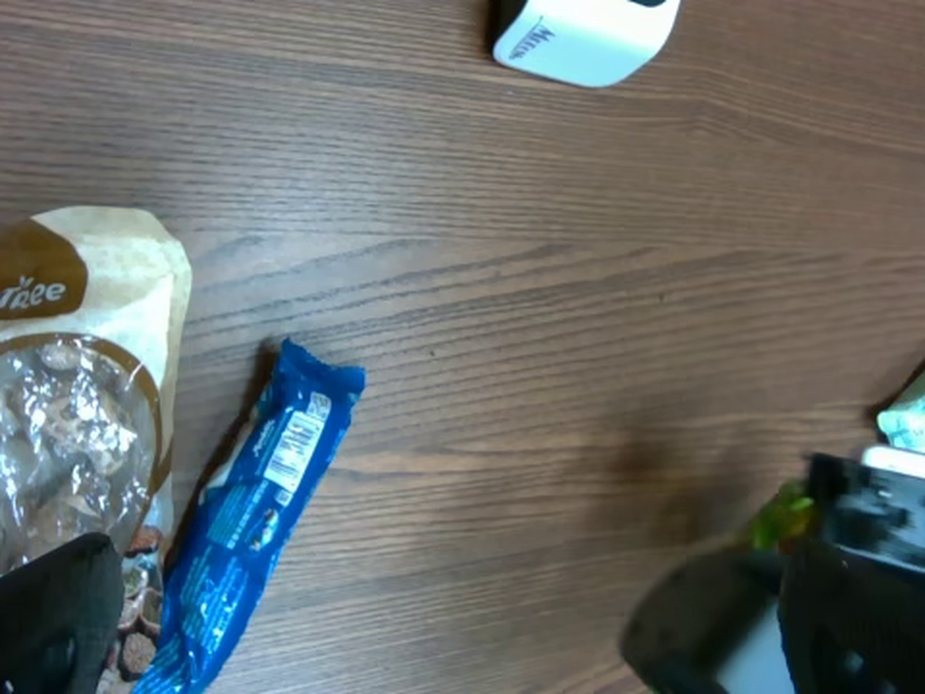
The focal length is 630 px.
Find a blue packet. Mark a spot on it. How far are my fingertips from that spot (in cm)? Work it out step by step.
Where the fingertips would meet: pixel (436, 570), depth: about 9.5 cm
Blue packet: pixel (257, 492), depth: about 29.3 cm
Ahead = object depth - fingertip depth = 29.3 - 9.5 = 19.8 cm
Right of the fingertips: about -8.6 cm
Down from the fingertips: about 3.3 cm
Straight-line distance = sqrt(ahead^2 + right^2 + down^2) = sqrt(19.8^2 + (-8.6)^2 + 3.3^2) = 21.8 cm
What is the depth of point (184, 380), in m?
0.311
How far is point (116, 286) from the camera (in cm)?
25.8
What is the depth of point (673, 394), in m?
0.437
